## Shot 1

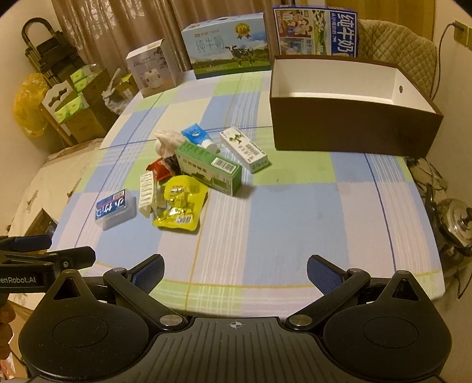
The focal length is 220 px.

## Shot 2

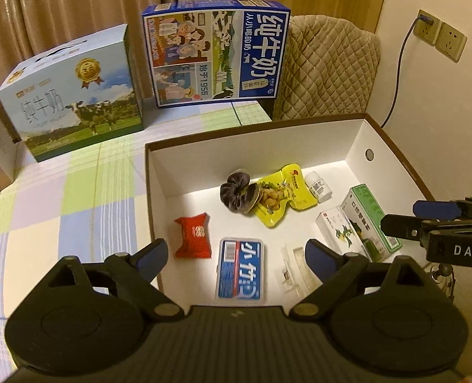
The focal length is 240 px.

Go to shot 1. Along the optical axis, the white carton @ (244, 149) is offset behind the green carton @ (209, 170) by 55 mm.
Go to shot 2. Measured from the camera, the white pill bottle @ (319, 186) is 356 mm away.
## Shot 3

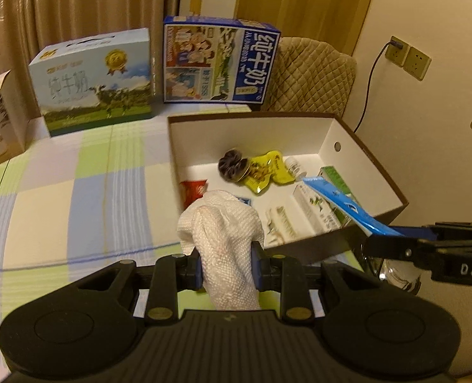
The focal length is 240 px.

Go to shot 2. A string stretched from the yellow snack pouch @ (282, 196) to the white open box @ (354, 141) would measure 174 mm.
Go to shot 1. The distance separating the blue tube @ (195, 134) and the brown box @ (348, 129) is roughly 332 mm.
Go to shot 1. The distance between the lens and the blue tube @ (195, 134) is 493 mm.
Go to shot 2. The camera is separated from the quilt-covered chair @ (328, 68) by 561 mm.
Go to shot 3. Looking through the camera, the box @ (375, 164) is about 376 mm away.
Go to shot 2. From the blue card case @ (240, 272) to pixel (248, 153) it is 163 mm.
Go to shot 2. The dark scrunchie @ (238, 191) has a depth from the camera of 339 mm.
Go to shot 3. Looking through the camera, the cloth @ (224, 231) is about 129 mm away.
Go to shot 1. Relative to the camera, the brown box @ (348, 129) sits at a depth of 342 mm.
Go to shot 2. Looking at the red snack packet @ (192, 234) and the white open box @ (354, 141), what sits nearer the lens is the red snack packet.
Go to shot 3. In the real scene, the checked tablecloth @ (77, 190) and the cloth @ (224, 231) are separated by 375 mm, point to point.
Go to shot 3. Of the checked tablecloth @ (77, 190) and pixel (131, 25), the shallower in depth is the checked tablecloth @ (77, 190).
